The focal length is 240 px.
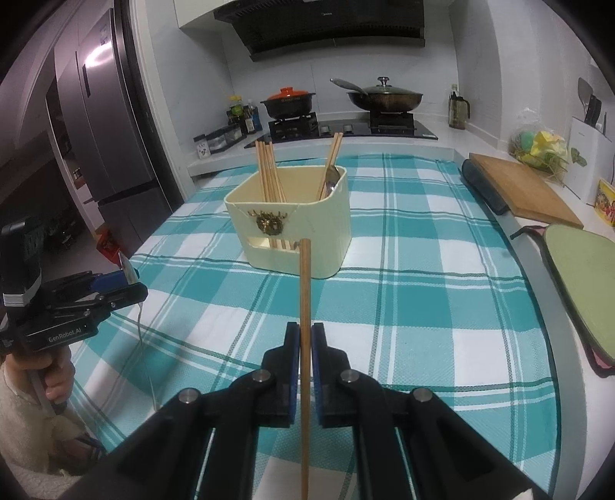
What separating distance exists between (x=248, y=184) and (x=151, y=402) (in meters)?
0.355

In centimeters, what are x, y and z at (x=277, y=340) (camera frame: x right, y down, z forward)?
(-3.1, 9.0, 27.6)

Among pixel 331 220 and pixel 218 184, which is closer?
pixel 331 220

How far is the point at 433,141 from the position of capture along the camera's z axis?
62.1 cm

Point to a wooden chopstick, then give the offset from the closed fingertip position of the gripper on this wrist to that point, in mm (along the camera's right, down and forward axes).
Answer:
[305, 292], offset (0, -23, -12)

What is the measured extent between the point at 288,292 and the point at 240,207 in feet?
0.439

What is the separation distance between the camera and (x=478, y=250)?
0.317 m

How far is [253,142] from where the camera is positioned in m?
0.895

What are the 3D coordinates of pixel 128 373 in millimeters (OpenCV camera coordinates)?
(-261, 160, 254)

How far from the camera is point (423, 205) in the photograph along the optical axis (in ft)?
1.426

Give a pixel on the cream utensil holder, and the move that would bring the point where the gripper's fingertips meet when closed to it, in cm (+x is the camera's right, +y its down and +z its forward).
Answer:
(292, 235), offset (-1.5, -7.6, 16.9)

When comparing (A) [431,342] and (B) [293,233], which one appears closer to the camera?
(A) [431,342]

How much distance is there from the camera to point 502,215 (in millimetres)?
315

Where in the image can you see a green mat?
(584, 277)

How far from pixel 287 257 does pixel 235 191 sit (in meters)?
0.130

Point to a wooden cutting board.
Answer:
(527, 189)

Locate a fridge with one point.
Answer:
(100, 127)

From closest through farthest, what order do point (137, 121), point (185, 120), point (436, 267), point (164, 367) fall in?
1. point (164, 367)
2. point (436, 267)
3. point (137, 121)
4. point (185, 120)

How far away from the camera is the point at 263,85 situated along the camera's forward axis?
1016mm

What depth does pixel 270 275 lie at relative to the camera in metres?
0.362

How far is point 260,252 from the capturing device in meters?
0.349

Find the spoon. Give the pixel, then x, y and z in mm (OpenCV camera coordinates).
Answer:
(127, 265), at (-160, 0, 171)

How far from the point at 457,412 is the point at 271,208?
31.3 centimetres
